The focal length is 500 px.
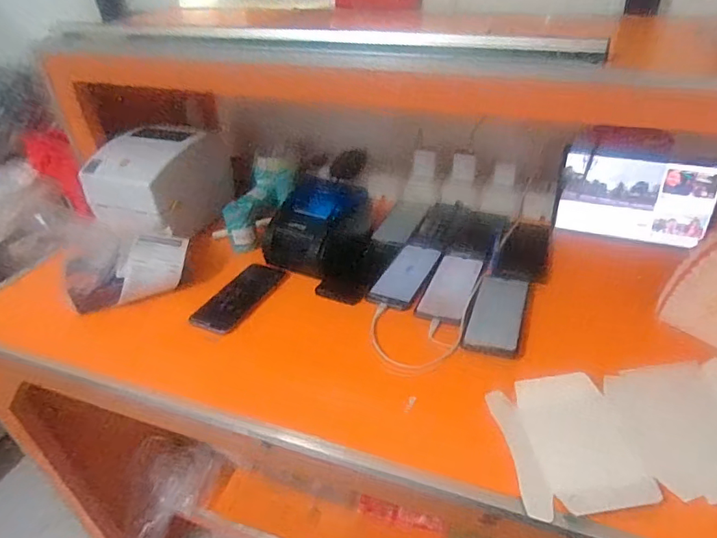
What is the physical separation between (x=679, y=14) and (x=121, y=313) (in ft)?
3.246

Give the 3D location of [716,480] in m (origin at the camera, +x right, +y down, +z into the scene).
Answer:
(0.389, 0.230, 0.516)

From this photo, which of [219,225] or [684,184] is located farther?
[219,225]

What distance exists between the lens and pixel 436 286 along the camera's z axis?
0.777 m

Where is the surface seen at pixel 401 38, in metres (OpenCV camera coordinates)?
(0.082, -0.432, 0.929)

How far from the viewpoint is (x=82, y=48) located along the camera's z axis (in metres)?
0.858

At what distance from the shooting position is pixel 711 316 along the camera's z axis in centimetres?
58.7

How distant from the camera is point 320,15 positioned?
3.182ft

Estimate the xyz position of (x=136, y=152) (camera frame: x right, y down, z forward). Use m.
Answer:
(-0.382, -0.202, 0.889)

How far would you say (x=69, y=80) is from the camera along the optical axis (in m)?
0.868

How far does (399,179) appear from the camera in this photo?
99.6 centimetres

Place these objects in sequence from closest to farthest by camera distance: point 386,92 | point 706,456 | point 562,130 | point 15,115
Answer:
point 706,456
point 562,130
point 386,92
point 15,115

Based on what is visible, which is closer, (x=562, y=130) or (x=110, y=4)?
(x=562, y=130)

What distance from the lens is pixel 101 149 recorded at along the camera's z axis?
35.52 inches

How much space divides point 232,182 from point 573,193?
0.628 metres

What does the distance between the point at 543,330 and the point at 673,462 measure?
278mm

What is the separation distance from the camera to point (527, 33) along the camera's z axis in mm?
862

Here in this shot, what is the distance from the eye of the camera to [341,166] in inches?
40.62

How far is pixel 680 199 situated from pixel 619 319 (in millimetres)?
216

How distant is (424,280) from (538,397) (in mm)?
265

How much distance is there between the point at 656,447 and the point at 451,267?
385mm

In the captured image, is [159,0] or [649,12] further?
[159,0]

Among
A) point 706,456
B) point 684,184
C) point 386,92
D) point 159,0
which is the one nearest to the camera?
point 706,456
